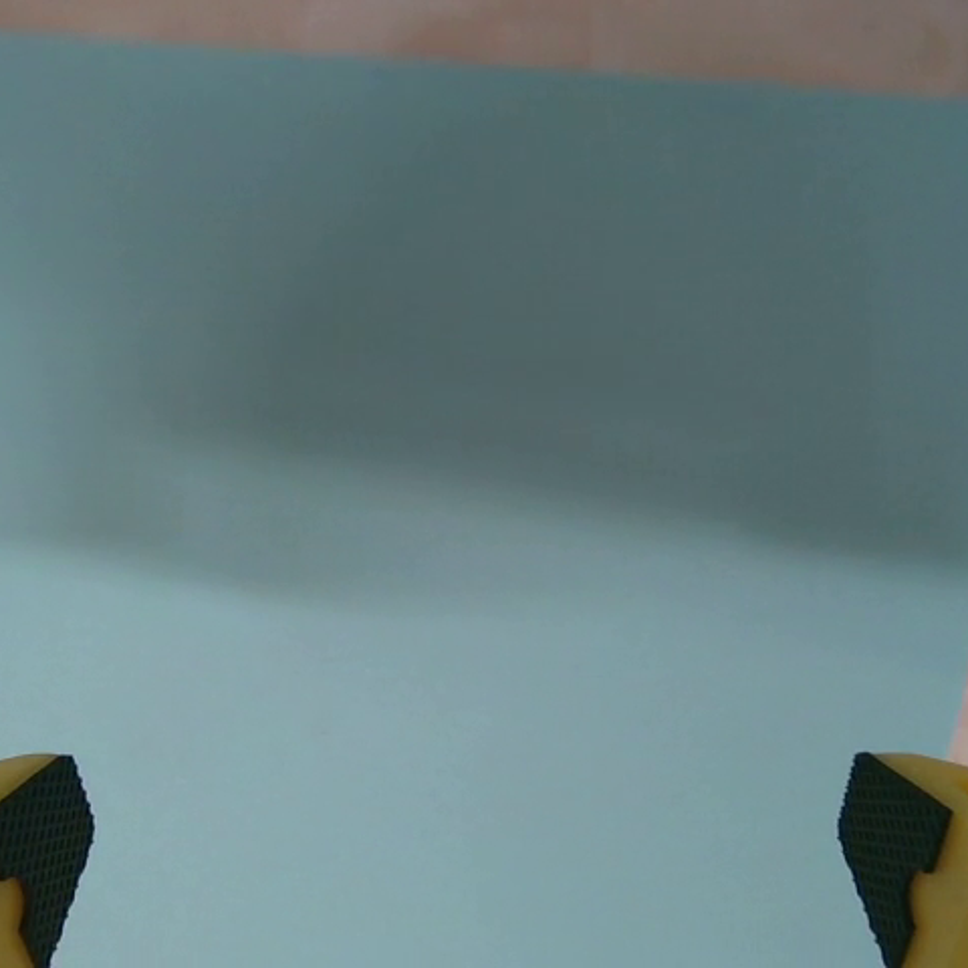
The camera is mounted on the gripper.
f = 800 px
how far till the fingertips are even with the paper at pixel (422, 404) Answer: ~0.045 meters
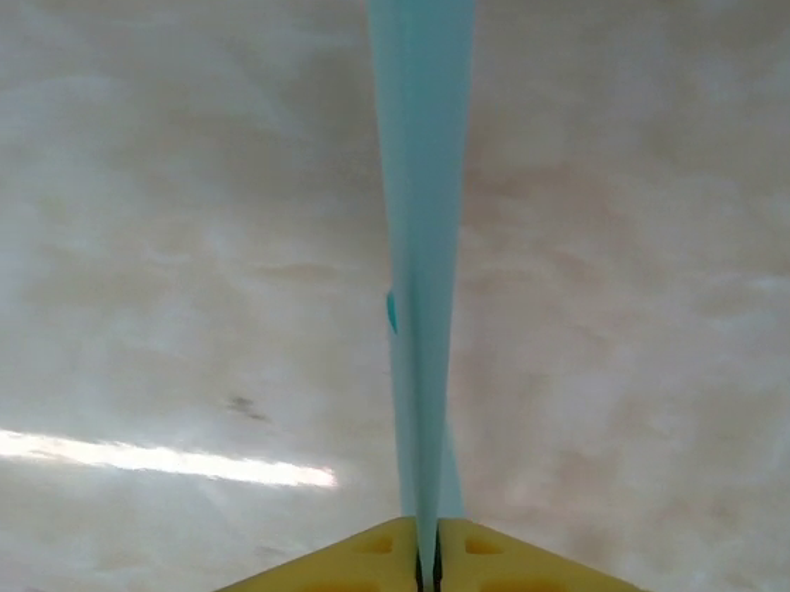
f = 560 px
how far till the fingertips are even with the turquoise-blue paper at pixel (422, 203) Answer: ~0.110 meters
